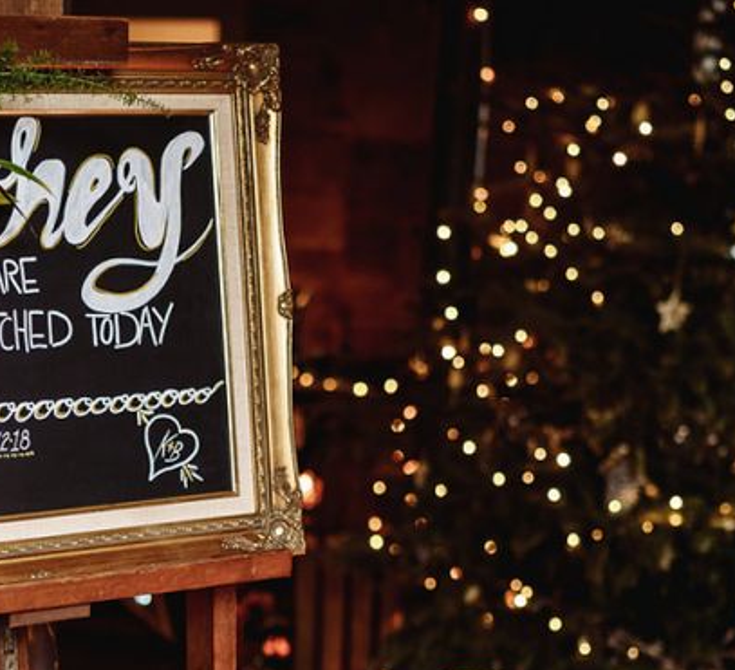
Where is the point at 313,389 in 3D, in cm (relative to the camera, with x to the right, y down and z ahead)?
(-18, 18, 544)

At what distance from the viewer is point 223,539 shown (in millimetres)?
2320

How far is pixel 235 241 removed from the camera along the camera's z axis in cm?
234

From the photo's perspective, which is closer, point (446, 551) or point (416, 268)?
point (446, 551)

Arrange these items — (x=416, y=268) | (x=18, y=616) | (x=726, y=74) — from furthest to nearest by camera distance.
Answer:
(x=416, y=268)
(x=726, y=74)
(x=18, y=616)

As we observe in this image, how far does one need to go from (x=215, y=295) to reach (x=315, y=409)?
276 centimetres

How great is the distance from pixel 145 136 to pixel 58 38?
0.17 metres

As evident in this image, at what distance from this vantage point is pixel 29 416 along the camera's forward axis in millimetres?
2165

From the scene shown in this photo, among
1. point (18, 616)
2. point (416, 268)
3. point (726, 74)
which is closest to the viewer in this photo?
point (18, 616)

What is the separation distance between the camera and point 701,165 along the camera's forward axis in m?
4.09

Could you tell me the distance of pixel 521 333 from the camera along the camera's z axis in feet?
13.8

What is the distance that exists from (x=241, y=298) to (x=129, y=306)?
0.57ft

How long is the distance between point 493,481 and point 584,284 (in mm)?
541

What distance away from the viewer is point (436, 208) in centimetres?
531

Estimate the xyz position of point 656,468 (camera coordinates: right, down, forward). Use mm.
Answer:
(704, 327, 4072)

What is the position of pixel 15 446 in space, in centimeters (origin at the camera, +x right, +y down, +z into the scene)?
(-46, 15, 215)

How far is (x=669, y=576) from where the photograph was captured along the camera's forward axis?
4.10 m

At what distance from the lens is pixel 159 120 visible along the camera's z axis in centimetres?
226

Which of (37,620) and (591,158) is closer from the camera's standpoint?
(37,620)

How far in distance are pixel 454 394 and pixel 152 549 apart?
2.19 m

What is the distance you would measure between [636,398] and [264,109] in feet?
6.13

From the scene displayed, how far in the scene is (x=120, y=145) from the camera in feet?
7.29

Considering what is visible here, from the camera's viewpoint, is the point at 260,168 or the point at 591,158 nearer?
the point at 260,168
